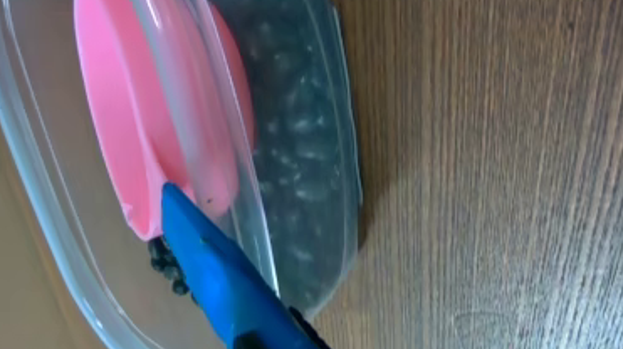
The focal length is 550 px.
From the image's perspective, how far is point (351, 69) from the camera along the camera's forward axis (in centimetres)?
17.5

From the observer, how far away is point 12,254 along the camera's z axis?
1.579 feet

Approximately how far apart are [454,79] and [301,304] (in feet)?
0.276

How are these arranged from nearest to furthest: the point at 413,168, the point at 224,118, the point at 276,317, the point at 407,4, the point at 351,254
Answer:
1. the point at 276,317
2. the point at 224,118
3. the point at 407,4
4. the point at 413,168
5. the point at 351,254

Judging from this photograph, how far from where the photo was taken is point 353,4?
0.166 metres

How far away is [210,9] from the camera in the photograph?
4.65 inches

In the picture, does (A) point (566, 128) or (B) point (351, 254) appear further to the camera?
(B) point (351, 254)

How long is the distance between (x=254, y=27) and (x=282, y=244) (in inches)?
2.49

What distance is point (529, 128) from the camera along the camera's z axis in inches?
5.70

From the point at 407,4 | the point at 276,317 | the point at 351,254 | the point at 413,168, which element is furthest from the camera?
the point at 351,254

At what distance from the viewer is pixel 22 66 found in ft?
0.601

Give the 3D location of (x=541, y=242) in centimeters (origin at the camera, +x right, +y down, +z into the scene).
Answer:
(6.5, 1.9, 15.5)

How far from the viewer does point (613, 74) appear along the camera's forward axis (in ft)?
0.417

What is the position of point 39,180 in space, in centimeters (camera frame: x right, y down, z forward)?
(-10.1, 0.2, 19.7)

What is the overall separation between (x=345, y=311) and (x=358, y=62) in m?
0.107

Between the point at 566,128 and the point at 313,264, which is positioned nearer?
the point at 566,128

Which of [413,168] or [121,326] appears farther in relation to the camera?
[121,326]

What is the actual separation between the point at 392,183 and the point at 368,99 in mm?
29

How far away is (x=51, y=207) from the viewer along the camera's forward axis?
20.1 cm

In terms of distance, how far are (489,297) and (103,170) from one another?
14.8 centimetres

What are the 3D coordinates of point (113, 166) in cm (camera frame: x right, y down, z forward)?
(-6.6, -0.2, 18.0)

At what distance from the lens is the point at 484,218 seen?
0.540ft

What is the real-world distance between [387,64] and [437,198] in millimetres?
45
